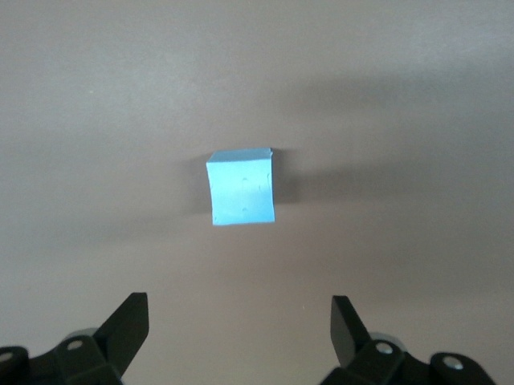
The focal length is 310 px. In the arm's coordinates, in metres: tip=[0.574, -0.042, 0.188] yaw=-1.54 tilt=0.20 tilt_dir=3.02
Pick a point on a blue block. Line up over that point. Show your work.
Blue block: at (242, 188)
Going straight down, the gripper lands at: (252, 222)
Offset right in the picture ≈ -0.008 m
Offset up in the picture ≈ 0.032 m
Picture right, in the arm's axes = (cos(yaw), sin(yaw)) = (cos(-1.54), sin(-1.54)) = (0.031, -1.000)
Picture up, in the arm's axes = (-sin(yaw), cos(yaw)) = (1.000, 0.031)
Move = offset right · picture right + offset up · picture up = -0.008 · (0.031, -1.000) + 0.032 · (1.000, 0.031) = (0.032, 0.009) m
Goal = tip + move = (0.574, -0.042) + (0.032, 0.009) = (0.606, -0.033) m
Distance to move = √(0.032² + 0.009²) = 0.033 m
Lined up before the move (within 0.02 m)? 0.033 ≥ 0.02, so no
